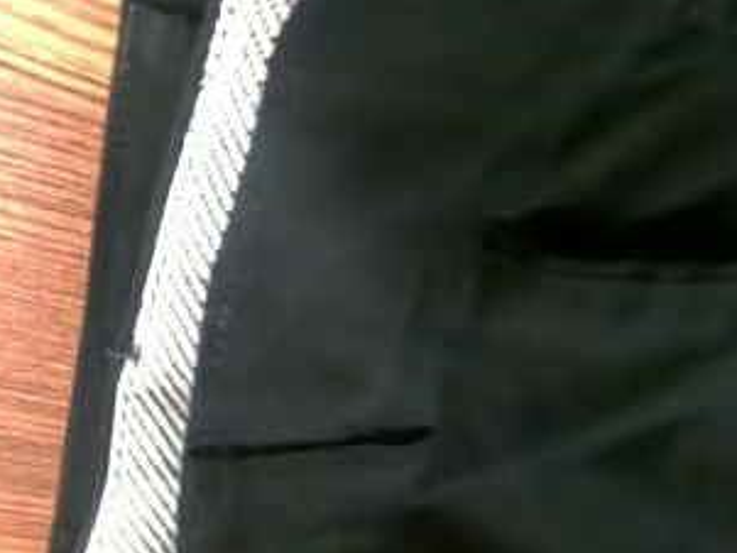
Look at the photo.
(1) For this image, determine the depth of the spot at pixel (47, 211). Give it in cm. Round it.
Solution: 13 cm
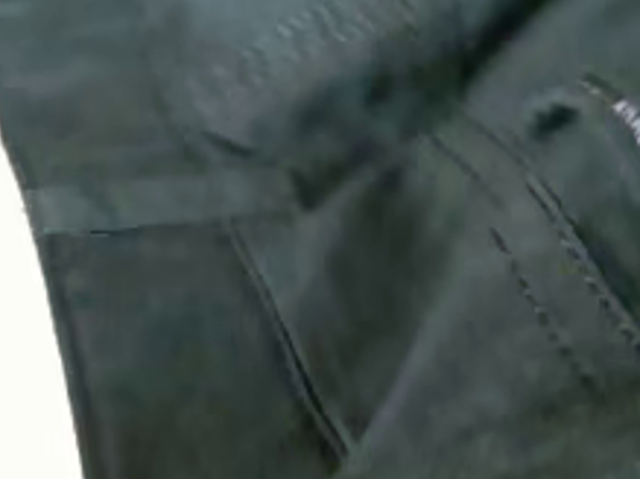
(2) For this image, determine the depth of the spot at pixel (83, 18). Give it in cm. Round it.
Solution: 25 cm
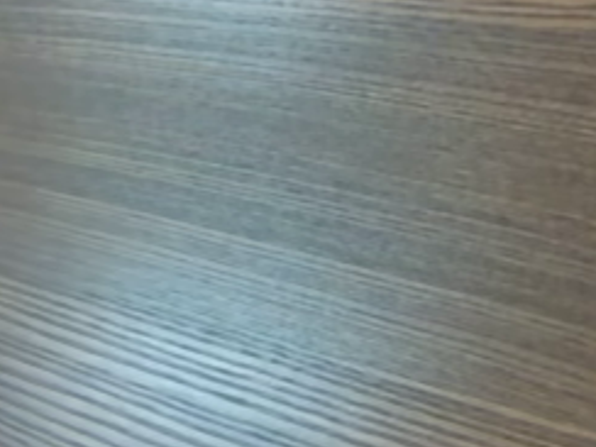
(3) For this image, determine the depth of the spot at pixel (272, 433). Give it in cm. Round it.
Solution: 30 cm
